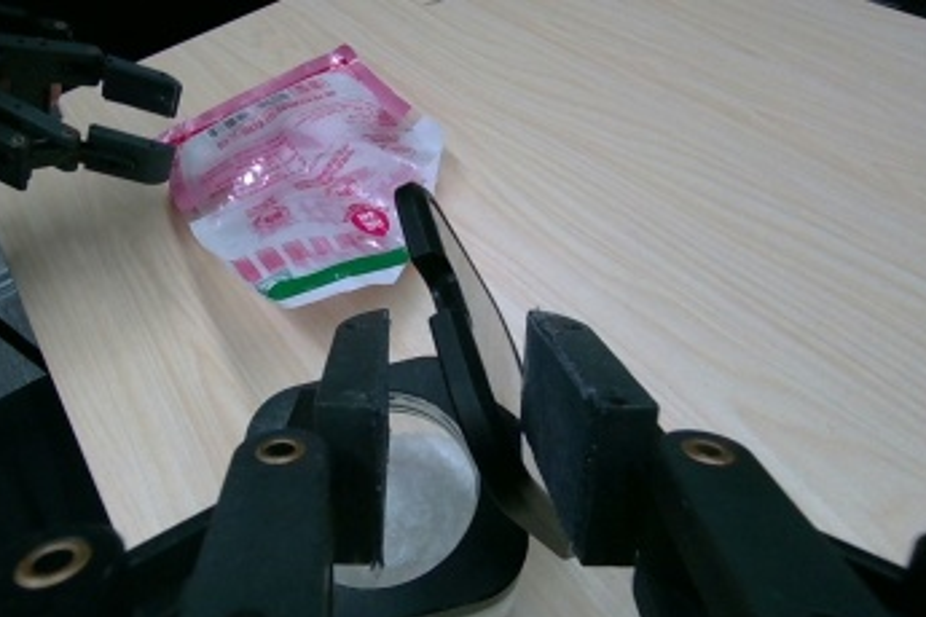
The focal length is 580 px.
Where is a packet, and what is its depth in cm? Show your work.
Position in the image: (299, 154)
Edges: (202, 243), (438, 128)
Apparent span = √((438 − 202)² + (243 − 128)²) = 263 px
Real span ≈ 15.0 cm
Distance from the camera = focal length × real span ÷ apparent span = 580 × 15.0 ÷ 263 = 33.1 cm
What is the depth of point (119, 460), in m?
0.27
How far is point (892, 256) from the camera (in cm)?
29.0
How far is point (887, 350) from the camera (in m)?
0.26
